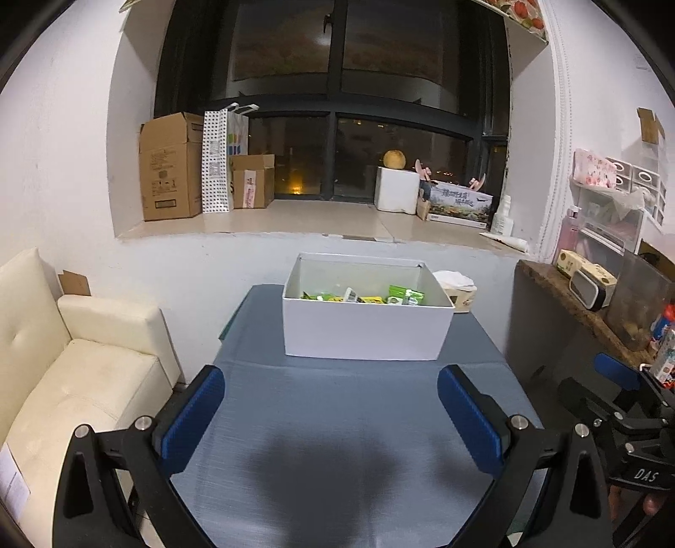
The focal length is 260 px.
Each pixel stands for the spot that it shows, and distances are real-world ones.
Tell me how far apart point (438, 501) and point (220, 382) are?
309 millimetres

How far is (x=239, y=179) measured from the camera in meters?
0.880

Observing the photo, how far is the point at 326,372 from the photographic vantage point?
1.399 ft

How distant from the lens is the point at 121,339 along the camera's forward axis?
70.8 cm

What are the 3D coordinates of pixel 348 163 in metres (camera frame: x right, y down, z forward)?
(0.074, -0.592, 1.096)

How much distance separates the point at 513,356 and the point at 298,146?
4.516 feet

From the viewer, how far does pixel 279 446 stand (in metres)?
0.294

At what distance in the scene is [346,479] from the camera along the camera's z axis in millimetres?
258

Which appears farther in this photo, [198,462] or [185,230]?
[185,230]

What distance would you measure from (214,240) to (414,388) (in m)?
0.621

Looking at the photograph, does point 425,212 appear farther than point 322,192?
No

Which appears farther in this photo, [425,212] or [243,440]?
[425,212]

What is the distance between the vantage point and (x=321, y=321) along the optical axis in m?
0.414

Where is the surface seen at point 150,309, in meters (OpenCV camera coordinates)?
(-0.620, 0.060, 0.727)

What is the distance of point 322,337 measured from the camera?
42.9 cm

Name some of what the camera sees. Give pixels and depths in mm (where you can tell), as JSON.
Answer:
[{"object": "white box", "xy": [363, 333], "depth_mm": 424}, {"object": "cream sofa", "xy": [85, 371]}, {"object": "snacks", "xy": [363, 297]}, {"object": "window ledge", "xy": [295, 219]}, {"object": "grey-blue table", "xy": [346, 422], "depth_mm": 339}]

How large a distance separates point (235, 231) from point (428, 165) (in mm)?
960

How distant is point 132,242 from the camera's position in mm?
648
